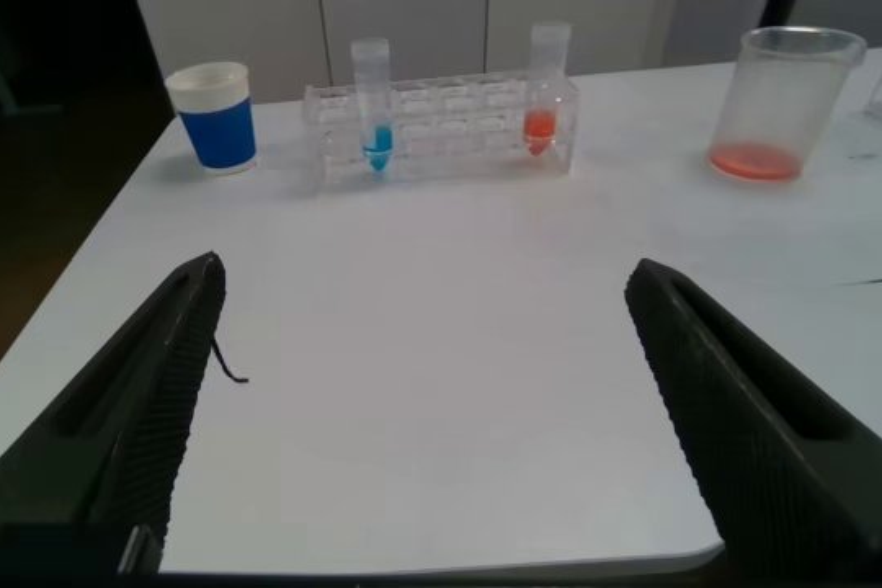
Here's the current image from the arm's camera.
1. Where would you grab the blue-banded paper cup, its right or left side, to pull it in toward the middle of the image?
right
2. Which way should a wrist camera swing, right or left, to re-center its view from the blue test tube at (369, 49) to the blue-banded paper cup?
left
